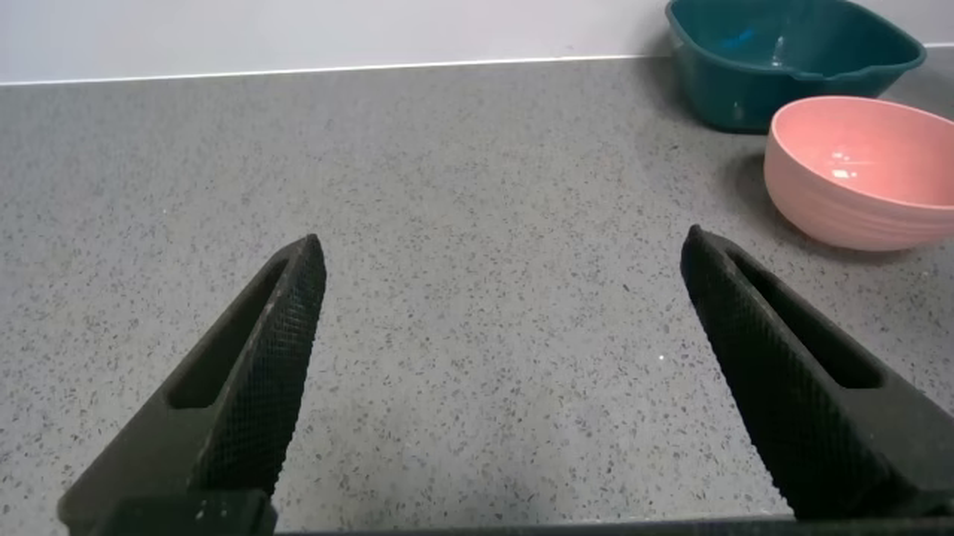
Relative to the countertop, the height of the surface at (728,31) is 1.8 inches.
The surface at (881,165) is 1.5 inches above the countertop.
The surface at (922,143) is 2.3 inches above the countertop.
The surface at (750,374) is 7.1 inches above the countertop.
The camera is 10.3 inches above the countertop.
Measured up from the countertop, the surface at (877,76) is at 3.0 inches.
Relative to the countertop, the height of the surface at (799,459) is 7.1 inches.
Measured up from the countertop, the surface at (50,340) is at 0.0 inches.
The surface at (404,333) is 0.0 inches above the countertop.
